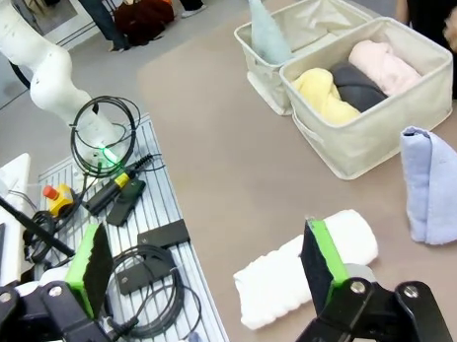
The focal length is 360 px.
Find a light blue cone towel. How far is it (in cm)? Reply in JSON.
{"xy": [451, 188], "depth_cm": 39.5}
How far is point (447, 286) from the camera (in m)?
0.40
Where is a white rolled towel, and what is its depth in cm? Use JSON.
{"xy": [274, 280], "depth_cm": 45.9}
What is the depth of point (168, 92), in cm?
103.9
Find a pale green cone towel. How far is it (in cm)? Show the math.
Pixel: (267, 30)
Edge pixels: (252, 39), (275, 22)
Size in the image = √((275 − 252)² + (39 − 22)²) = 29 px
True size ≈ 6.7 cm
Depth = focal length × true size / size in the image = 360 × 6.7 / 29 = 83.2 cm
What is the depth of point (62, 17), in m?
4.13
